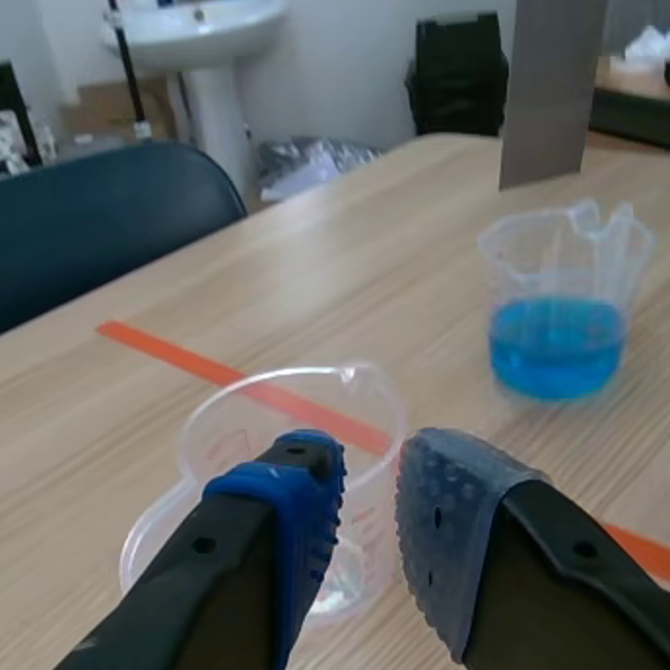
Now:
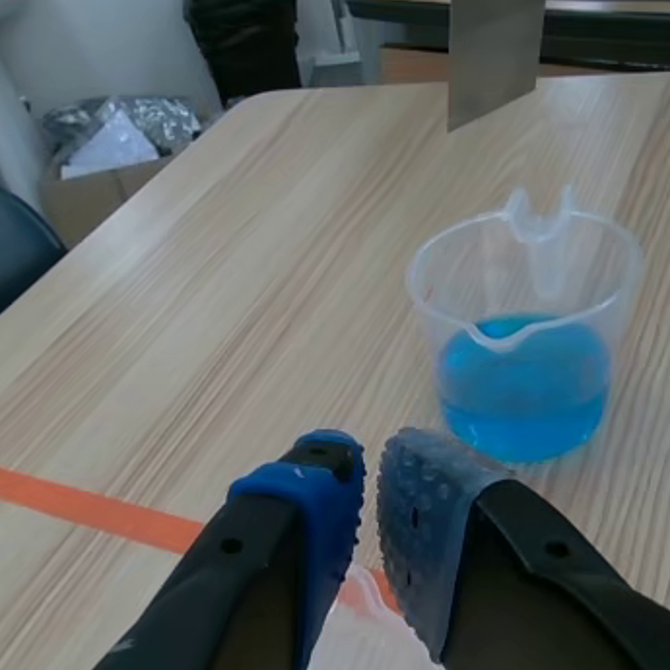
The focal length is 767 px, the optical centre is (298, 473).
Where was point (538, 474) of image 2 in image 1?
[549, 407]
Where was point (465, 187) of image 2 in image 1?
hidden
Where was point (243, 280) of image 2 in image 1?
[376, 256]
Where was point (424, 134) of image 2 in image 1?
[560, 183]
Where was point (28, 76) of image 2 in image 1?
[255, 108]
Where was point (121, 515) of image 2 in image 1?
[235, 378]
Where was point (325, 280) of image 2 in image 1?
[439, 266]
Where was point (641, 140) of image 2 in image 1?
out of view
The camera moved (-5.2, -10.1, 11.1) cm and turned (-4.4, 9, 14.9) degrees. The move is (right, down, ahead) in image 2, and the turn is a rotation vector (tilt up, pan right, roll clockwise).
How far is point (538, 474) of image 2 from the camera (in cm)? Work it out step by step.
In image 1: (549, 407)
Lens distortion: small
Corrected for the turn = (549, 407) rotated by (4.4, -9, -14.9) degrees = (393, 305)
Parallax in y = 305 - 474 = -169 px
Pixels from centre = 305 - 473 = -168 px
Depth = (focal length × move down - pixels from centre × move ahead) / parallax = (767 × (-10.1) - (-168) × 11.1) / (-169) = (-7746.7 - (-1864.8)) / (-169) = -5881.9 / (-169) = 34.8 cm
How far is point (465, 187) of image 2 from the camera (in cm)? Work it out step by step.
In image 1: hidden, so can't triangulate
Estimated depth ≈ 55.3 cm
